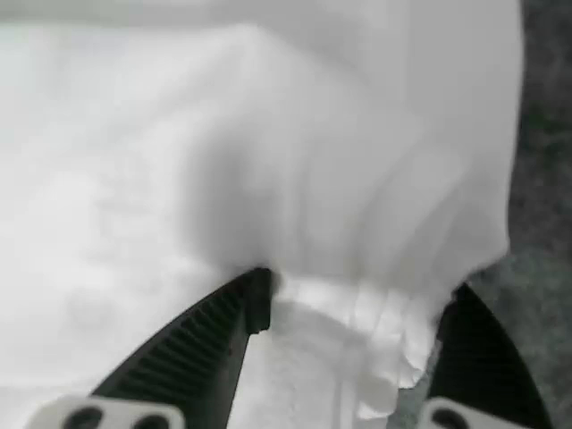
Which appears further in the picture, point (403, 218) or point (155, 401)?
point (403, 218)

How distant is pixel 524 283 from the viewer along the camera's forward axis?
4.86 inches

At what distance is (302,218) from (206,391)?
52 mm

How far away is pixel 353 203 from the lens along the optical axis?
0.362 feet

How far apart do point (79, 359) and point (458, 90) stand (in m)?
0.146

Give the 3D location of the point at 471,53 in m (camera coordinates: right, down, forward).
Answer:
(0.041, -0.037, 0.093)

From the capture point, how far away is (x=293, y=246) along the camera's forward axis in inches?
4.70

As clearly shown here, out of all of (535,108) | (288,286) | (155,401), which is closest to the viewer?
(155,401)

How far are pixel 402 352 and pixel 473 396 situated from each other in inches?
1.92

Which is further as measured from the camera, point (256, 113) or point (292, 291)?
point (292, 291)

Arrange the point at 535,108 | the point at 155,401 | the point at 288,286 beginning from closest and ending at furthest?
1. the point at 155,401
2. the point at 535,108
3. the point at 288,286

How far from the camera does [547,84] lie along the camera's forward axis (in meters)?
0.099

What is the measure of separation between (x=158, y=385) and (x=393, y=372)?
7.9 centimetres

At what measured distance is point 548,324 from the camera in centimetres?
13.0

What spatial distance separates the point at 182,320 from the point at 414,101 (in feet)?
0.260

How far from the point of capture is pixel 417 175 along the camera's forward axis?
0.105 meters

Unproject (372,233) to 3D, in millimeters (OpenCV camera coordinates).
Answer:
(22, 5, 113)

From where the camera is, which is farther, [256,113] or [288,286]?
[288,286]

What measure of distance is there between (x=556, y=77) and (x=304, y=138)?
2.49 inches

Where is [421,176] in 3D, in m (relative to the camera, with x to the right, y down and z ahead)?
(0.033, -0.010, 0.105)

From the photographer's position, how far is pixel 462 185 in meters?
0.106

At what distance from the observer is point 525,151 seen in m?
0.106

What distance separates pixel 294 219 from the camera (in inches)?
4.55
